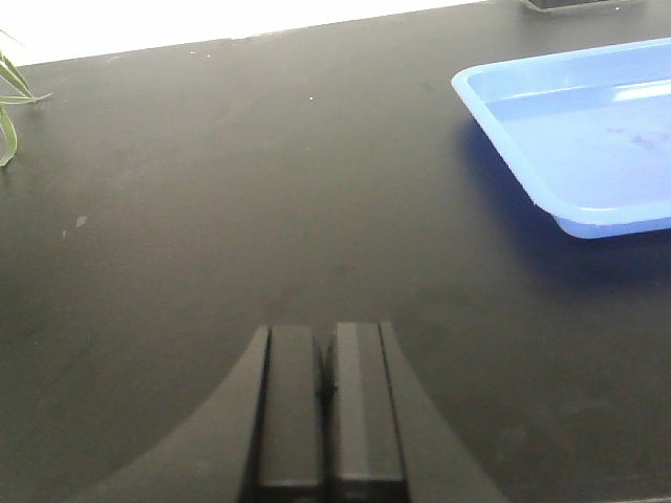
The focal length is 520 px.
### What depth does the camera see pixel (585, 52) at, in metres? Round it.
0.47 m

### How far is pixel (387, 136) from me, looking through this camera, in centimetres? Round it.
47 cm

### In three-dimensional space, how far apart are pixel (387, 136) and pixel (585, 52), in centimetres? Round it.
20 cm

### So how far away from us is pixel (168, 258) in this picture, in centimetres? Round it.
36 cm

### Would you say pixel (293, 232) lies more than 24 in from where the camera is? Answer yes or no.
No

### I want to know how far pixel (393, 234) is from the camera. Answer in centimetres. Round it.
35 cm

